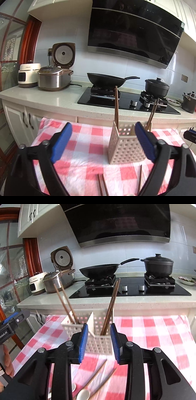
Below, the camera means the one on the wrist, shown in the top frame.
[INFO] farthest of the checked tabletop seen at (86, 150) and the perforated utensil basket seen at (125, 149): checked tabletop
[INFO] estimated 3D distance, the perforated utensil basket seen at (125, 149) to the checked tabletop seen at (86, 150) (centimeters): 16.3
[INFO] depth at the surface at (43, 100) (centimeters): 50.1
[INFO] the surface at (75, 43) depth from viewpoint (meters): 0.887
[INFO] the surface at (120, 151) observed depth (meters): 0.239
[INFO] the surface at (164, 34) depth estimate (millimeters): 565
